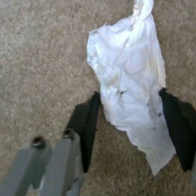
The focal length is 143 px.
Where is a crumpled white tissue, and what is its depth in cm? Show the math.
Position in the image: (129, 83)
Edge pixels: (100, 95), (166, 83)
Apparent size = √((166 − 100)² + (95 − 83)²) = 67 px
Physical size ≈ 5.7 cm
Distance from the camera = focal length × physical size ÷ apparent size = 143 × 5.7 ÷ 67 = 12.2 cm
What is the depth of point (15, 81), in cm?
14.1
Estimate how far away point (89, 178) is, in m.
0.12
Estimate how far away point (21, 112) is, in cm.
13.3
